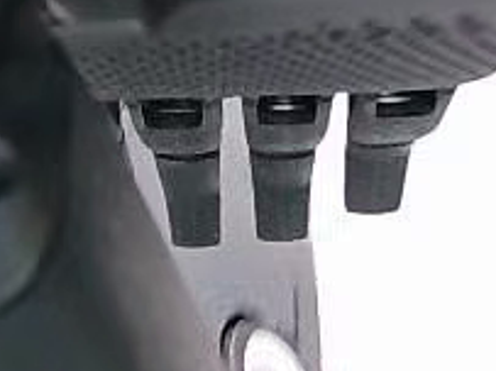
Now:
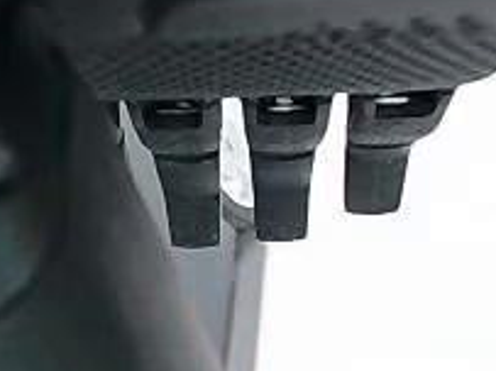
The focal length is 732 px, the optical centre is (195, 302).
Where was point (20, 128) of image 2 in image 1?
on the gripper
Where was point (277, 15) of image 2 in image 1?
on the gripper
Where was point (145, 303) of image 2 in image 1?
on the gripper
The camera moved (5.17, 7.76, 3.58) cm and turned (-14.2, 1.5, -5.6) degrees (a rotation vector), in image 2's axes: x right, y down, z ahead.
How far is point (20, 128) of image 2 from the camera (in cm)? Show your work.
In image 1: it moves with the camera, so can't triangulate
Estimated depth ≈ 5.5 cm
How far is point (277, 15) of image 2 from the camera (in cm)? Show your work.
In image 1: it moves with the camera, so can't triangulate
Estimated depth ≈ 6.0 cm
